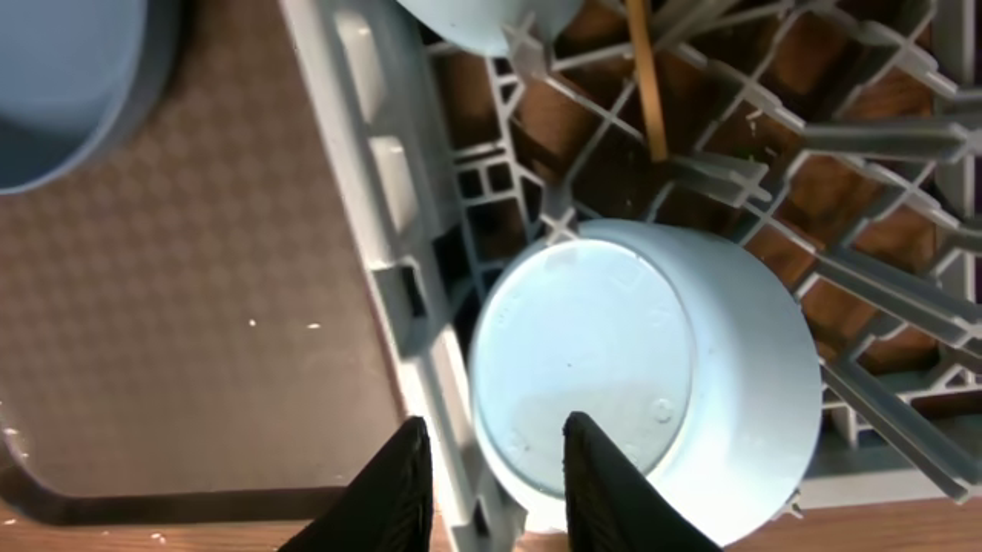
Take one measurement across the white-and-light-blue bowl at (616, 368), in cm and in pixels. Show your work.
Real size ≈ 10.6 cm
Edge pixels: (472, 361), (820, 396)
Size in the image = √((820 − 472)² + (396 − 361)²) = 350 px
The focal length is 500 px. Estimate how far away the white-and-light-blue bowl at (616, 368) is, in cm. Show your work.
Depth = focal length × real size / size in the image = 500 × 10.6 / 350 = 15.1 cm
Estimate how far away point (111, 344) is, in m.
0.290
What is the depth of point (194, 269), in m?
0.267
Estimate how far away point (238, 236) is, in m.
0.257
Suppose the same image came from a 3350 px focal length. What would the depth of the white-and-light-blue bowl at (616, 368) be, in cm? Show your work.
Depth = focal length × real size / size in the image = 3350 × 10.6 / 350 = 101.5 cm
